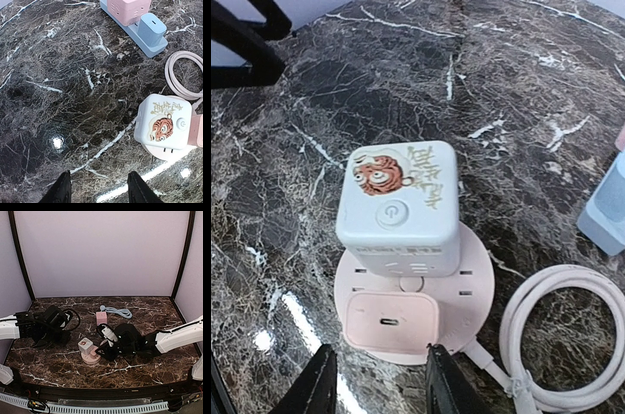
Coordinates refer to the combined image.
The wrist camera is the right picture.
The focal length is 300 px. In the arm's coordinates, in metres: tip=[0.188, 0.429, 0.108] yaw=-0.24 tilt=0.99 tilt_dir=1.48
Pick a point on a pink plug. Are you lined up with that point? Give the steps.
Pink plug: at (394, 321)
Spot straight below the gripper: (396, 358)
Gap right in the image: about 0.000 m
Gap up in the image: about 0.016 m
Image right, in the arm's axes = (cos(yaw), sin(yaw)) = (cos(-0.24), sin(-0.24)) = (0.971, -0.238)
Image up, in the arm's axes = (-sin(yaw), cos(yaw)) = (0.238, 0.971)
Move = gap right * image right + gap up * image up = 0.000 * (0.971, -0.238) + 0.016 * (0.238, 0.971) = (0.004, 0.016) m
New position = tip + move = (0.188, 0.429) + (0.004, 0.016) = (0.192, 0.445) m
Distance to move = sqrt(0.004^2 + 0.016^2) = 0.016 m
Lined up (within 0.02 m)? 0.016 < 0.02, so yes
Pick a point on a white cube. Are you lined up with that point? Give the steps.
White cube: at (398, 202)
Spot straight below the gripper: (396, 358)
Gap right in the image: about 0.007 m
Gap up in the image: about 0.065 m
Image right, in the arm's axes = (cos(yaw), sin(yaw)) = (cos(-0.24), sin(-0.24)) = (0.971, -0.238)
Image up, in the arm's axes = (-sin(yaw), cos(yaw)) = (0.238, 0.971)
Move = gap right * image right + gap up * image up = 0.007 * (0.971, -0.238) + 0.065 * (0.238, 0.971) = (0.022, 0.061) m
New position = tip + move = (0.188, 0.429) + (0.022, 0.061) = (0.210, 0.490) m
Distance to move = sqrt(0.022^2 + 0.061^2) = 0.065 m
Lined up (within 0.02 m)? 0.065 >= 0.02, so no
